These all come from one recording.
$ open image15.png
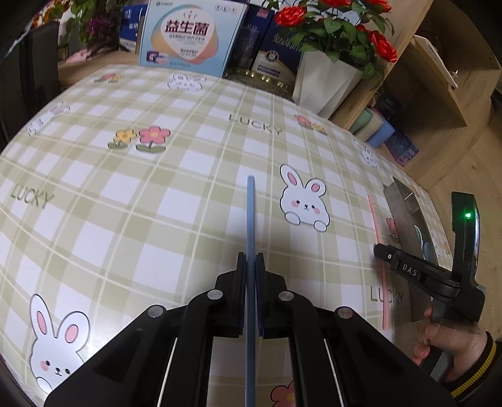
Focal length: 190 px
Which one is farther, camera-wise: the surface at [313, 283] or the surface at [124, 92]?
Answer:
surface at [124, 92]
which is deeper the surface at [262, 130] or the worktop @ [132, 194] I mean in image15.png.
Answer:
surface at [262, 130]
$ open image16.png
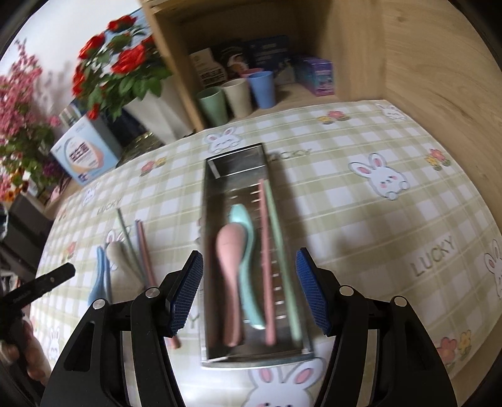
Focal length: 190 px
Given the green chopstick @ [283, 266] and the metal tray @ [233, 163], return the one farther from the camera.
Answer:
metal tray
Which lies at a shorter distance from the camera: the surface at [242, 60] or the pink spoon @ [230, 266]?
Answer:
pink spoon @ [230, 266]
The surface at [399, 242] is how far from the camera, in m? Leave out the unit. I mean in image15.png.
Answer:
0.266
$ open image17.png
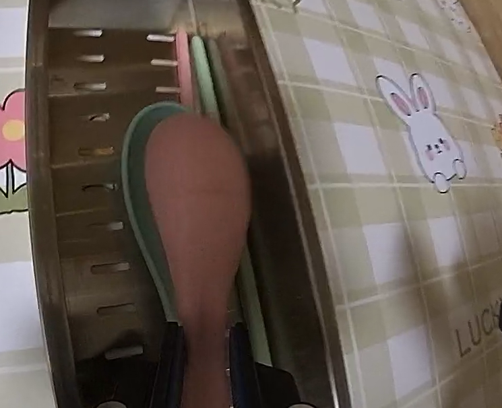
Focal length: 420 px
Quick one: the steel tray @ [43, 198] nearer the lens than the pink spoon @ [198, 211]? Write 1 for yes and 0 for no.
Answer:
1
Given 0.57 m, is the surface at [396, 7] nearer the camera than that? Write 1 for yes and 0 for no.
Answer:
1
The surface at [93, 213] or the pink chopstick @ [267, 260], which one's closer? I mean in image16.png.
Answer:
pink chopstick @ [267, 260]
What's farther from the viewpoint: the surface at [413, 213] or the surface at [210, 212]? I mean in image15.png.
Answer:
surface at [413, 213]
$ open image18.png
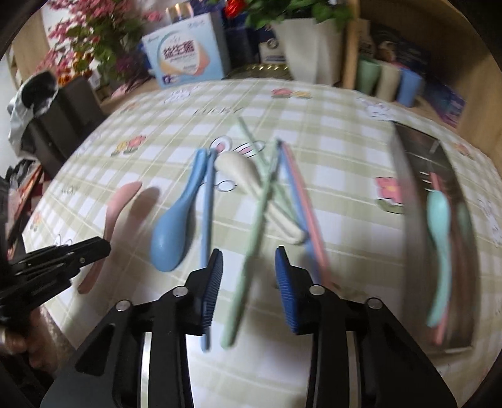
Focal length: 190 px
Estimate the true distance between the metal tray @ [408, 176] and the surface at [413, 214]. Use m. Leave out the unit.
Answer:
0.045
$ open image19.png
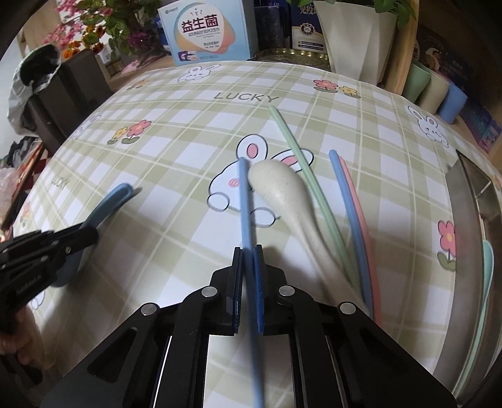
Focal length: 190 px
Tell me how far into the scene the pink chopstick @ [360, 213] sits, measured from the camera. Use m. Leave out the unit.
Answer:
0.133
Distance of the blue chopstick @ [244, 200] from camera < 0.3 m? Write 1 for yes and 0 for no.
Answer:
1
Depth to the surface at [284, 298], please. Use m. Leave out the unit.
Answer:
0.073
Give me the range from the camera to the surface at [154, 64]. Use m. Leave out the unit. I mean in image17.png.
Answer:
0.185
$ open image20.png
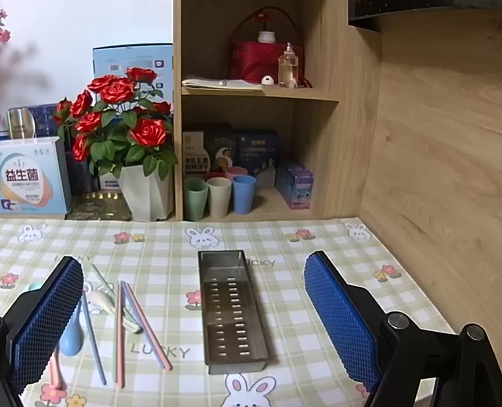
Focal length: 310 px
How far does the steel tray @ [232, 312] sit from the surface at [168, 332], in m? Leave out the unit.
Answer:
0.123
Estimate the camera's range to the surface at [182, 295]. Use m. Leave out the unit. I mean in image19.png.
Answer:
0.119
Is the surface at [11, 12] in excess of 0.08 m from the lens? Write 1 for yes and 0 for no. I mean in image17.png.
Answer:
1
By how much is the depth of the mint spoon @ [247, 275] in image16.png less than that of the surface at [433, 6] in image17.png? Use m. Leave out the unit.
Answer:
0.206
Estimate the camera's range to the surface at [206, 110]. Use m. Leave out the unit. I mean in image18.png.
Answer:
0.324
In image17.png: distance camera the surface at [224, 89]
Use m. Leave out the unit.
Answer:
0.187
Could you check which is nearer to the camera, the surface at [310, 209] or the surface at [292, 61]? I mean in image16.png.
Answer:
surface at [310, 209]
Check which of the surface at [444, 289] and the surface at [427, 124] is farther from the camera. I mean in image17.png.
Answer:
surface at [427, 124]
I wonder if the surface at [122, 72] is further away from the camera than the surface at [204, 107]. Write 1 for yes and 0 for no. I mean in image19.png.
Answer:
1
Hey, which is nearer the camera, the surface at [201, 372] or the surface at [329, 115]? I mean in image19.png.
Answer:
surface at [201, 372]
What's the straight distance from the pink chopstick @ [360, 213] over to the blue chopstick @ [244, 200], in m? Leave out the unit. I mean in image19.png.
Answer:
0.092
